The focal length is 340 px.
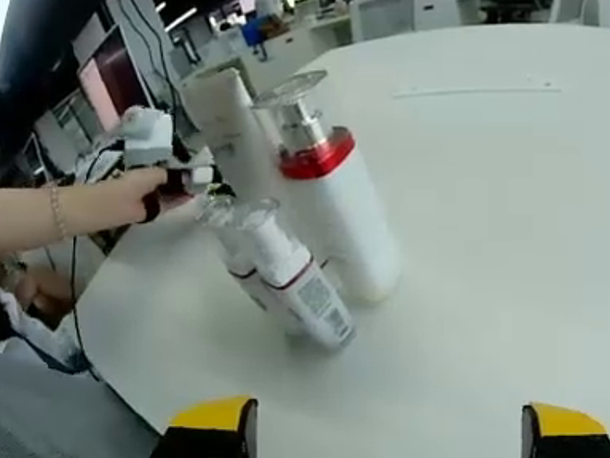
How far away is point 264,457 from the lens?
0.633ft

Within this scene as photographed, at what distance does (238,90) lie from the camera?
0.171 metres

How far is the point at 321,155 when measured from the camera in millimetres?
175

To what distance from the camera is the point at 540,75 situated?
1.406 ft

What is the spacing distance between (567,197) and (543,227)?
0.049 m

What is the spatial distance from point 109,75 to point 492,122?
838 millimetres

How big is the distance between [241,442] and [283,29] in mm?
3216

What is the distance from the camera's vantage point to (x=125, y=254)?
543mm

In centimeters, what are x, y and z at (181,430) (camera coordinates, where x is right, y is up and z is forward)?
(-4.0, -5.7, 8.3)

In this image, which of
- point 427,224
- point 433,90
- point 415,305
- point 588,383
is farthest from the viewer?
point 433,90

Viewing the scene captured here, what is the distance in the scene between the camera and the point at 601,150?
254mm

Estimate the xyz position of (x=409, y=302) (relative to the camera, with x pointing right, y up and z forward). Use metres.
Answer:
(0.076, -0.054, 0.236)

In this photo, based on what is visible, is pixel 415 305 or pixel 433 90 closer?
pixel 415 305

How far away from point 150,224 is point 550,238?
1.976ft

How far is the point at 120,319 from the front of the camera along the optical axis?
40.2 cm

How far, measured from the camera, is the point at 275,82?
288.1cm

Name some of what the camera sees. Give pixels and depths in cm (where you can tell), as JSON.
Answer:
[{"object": "clear cap", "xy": [259, 216]}, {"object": "red collar", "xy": [318, 155], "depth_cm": 17.5}, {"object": "white tube", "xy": [224, 115], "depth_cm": 18.6}]

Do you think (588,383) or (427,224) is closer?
(588,383)
